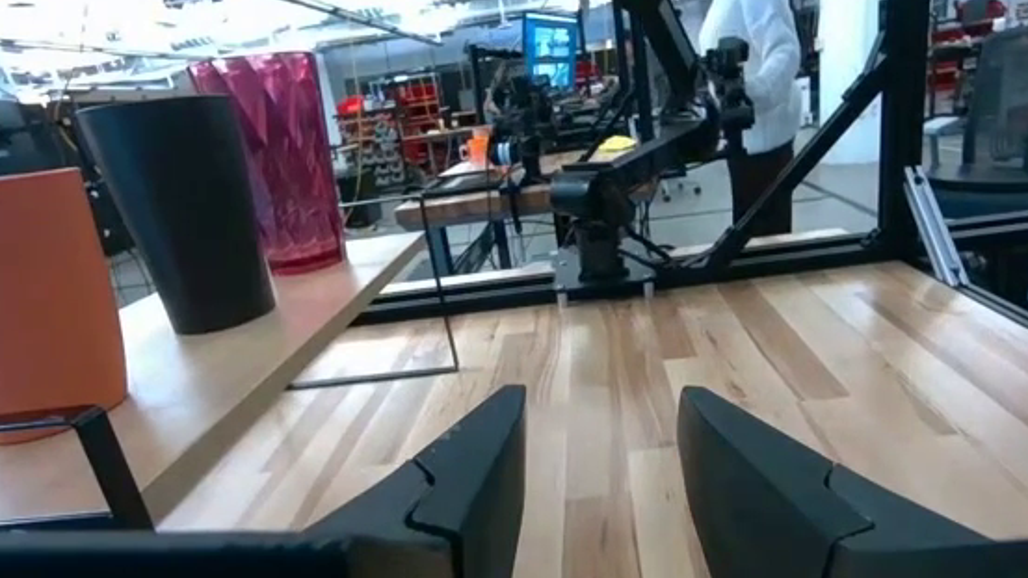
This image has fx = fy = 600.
**Question:** From this vantage point, how far off is the black cup? In cm, please.
**Answer:** Approx. 30.8 cm

**Question:** Give me the longest visible dimension of the black cup. In cm, please.
**Answer:** Approx. 12.6 cm

